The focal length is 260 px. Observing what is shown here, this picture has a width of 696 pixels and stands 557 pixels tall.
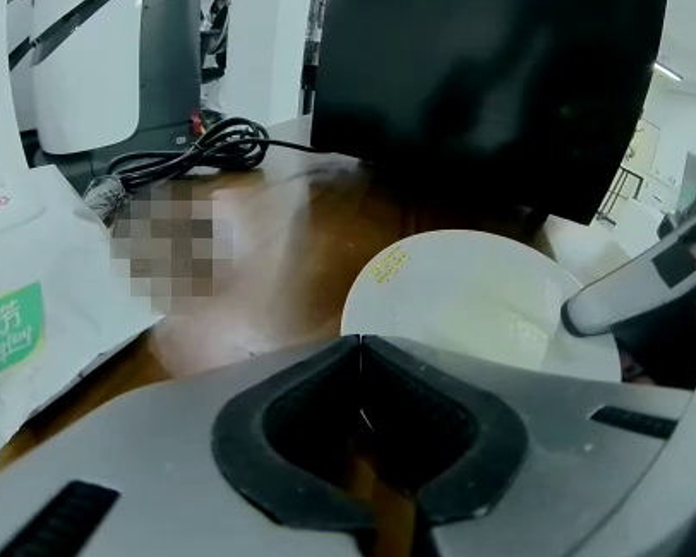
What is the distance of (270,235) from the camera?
19.7 cm

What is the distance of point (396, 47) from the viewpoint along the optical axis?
0.593ft

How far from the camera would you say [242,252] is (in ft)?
0.59

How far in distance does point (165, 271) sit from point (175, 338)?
0.173 feet

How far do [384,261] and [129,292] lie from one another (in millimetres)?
159

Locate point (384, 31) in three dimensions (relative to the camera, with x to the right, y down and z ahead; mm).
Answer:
(34, -233, 173)

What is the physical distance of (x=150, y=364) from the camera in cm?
11.9

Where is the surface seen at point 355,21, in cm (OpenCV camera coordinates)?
(0.5, -24.9, 17.3)

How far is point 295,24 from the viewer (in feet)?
2.30

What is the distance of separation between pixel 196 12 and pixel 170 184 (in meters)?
1.27

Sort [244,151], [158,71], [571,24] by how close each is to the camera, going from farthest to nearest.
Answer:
1. [158,71]
2. [244,151]
3. [571,24]

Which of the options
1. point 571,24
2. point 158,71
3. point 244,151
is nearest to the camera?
point 571,24

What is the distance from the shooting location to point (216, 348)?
0.13 m

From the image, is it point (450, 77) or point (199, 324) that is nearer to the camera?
point (199, 324)

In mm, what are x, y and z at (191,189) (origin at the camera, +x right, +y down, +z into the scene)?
(-156, -80, 223)

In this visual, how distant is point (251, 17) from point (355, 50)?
95.5 centimetres

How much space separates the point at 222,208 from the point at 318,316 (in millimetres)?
136

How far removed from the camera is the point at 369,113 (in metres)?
0.24

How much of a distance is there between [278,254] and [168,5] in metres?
1.33

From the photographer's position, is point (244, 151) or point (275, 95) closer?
point (244, 151)

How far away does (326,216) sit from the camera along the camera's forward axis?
0.734 ft

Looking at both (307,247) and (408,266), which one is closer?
(408,266)

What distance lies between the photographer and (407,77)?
0.654 ft
